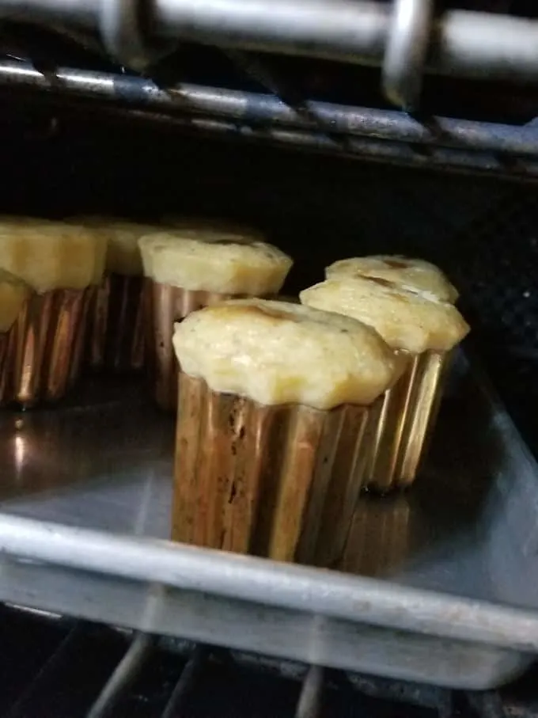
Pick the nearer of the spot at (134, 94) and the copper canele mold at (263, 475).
copper canele mold at (263, 475)
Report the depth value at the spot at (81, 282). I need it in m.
0.443
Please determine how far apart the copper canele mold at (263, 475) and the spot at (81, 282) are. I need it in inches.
4.9
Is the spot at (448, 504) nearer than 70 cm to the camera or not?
yes
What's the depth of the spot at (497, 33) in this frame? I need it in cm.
27.5
